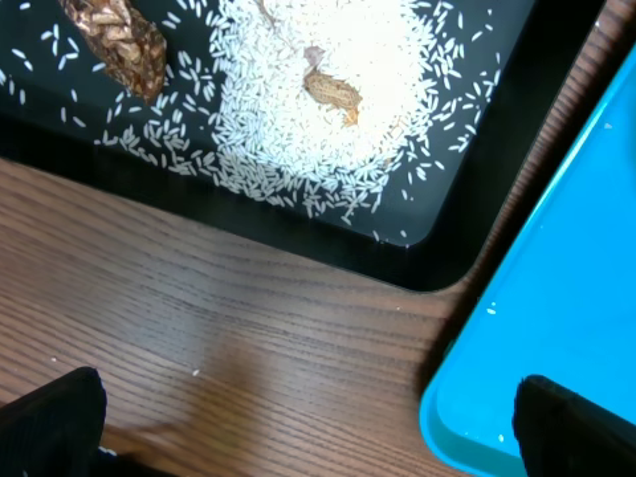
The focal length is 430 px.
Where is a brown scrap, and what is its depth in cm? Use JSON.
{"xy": [331, 92], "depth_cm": 20.6}
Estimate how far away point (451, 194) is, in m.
0.231
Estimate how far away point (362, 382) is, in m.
0.272
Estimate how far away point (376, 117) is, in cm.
21.7
